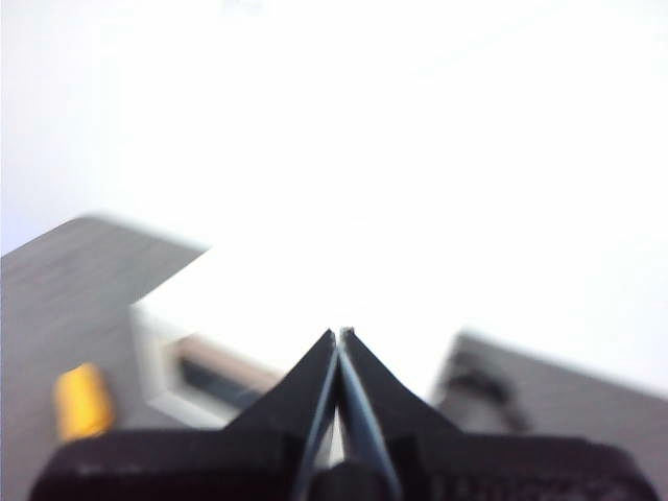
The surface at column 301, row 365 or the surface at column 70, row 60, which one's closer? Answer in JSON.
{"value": "surface at column 301, row 365"}
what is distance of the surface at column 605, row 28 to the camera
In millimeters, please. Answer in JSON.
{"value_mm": 569}
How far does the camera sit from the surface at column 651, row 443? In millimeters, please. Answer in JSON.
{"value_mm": 699}
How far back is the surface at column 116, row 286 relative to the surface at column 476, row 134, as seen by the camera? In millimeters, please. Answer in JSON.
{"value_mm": 207}
